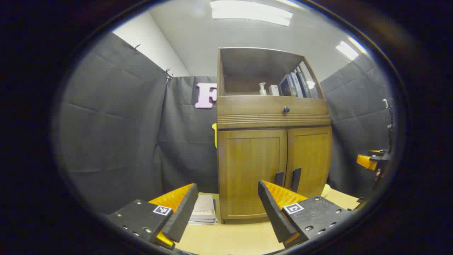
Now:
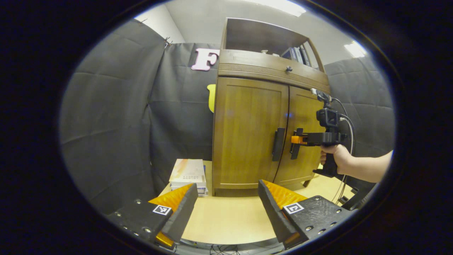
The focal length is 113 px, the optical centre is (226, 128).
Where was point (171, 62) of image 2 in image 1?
[174, 100]
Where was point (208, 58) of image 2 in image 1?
[210, 94]
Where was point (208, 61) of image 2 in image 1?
[210, 97]
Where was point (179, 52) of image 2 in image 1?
[181, 88]
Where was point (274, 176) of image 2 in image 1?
hidden
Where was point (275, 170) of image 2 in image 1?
hidden
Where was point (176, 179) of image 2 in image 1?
hidden
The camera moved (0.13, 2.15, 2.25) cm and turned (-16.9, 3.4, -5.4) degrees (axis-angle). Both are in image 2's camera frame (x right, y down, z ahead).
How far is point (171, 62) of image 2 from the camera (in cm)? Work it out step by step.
Same point in image 1: (174, 100)
Lens distortion: too large to triangulate
Depth ≈ 80.5 cm
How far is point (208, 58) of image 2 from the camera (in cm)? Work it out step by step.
Same point in image 1: (210, 94)
Lens distortion: too large to triangulate
Depth ≈ 88.7 cm
